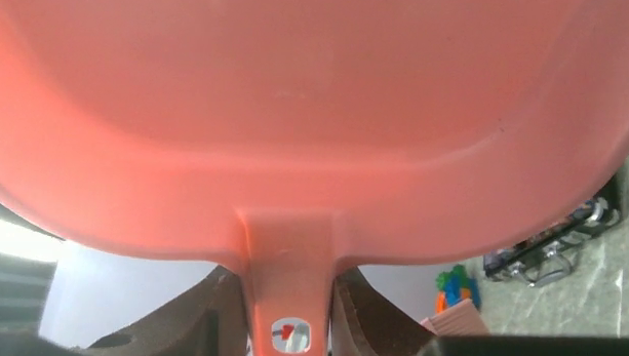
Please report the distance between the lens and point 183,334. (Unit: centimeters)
7.3cm.
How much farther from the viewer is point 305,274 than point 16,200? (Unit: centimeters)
2.1cm.
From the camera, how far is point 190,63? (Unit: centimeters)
11.4cm.
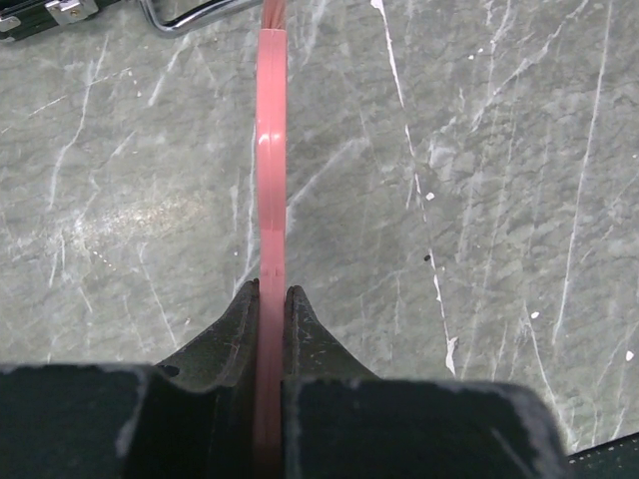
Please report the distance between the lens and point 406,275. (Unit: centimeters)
35.8cm.
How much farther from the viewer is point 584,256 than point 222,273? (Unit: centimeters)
7.0cm.
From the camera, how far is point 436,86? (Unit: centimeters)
36.0cm.
